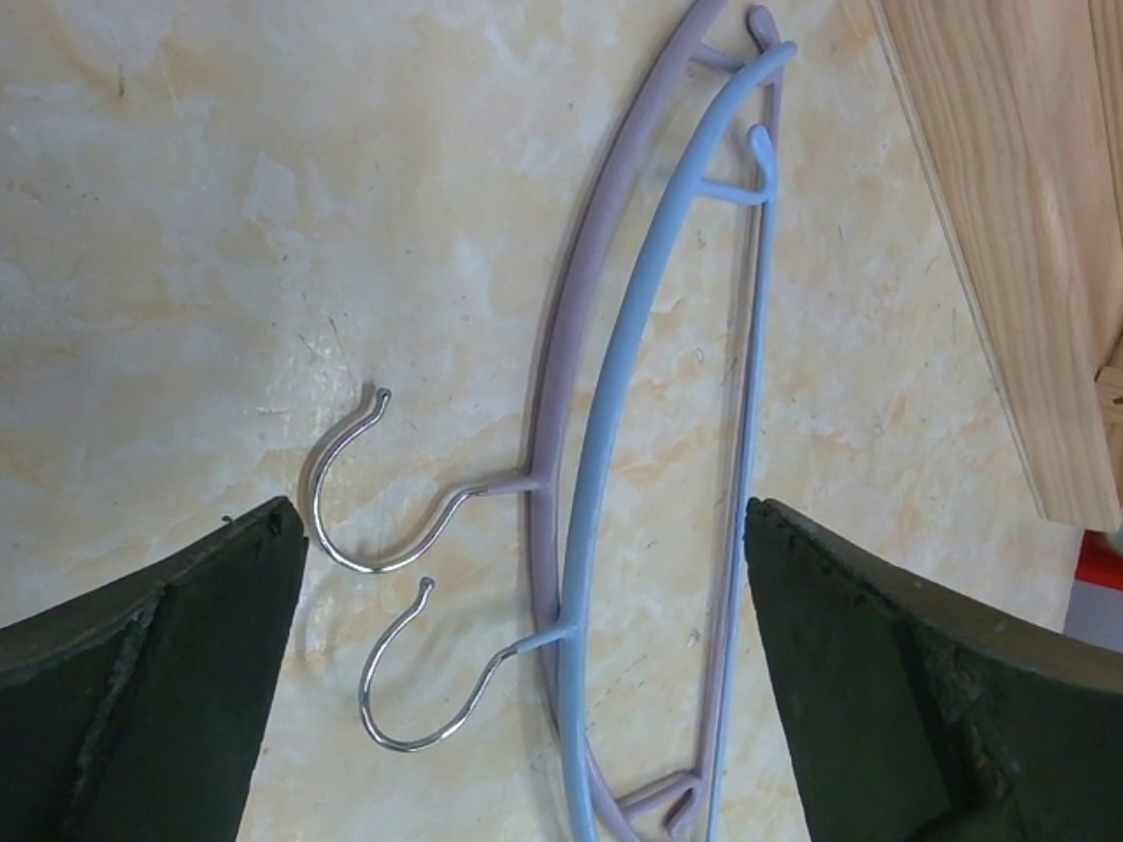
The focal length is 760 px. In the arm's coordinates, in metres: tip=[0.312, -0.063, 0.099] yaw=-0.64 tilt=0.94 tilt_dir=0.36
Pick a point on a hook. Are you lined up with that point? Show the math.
Hook: at (364, 425)
Spot straight below the gripper: (341, 457)
Gap right in the image ≈ 0.006 m
Gap up in the image ≈ 0.008 m
Image right, in the arm's axes = (cos(yaw), sin(yaw)) = (cos(-0.64), sin(-0.64)) = (0.802, -0.597)
Image up, in the arm's axes = (-sin(yaw), cos(yaw)) = (0.597, 0.802)
Move = gap right * image right + gap up * image up = 0.006 * (0.802, -0.597) + 0.008 * (0.597, 0.802) = (0.010, 0.003) m
Goal = tip + move = (0.312, -0.063) + (0.010, 0.003) = (0.322, -0.060) m
Distance to move = sqrt(0.010^2 + 0.003^2) = 0.010 m
Lined up (within 0.02 m)? 0.010 < 0.02, so yes
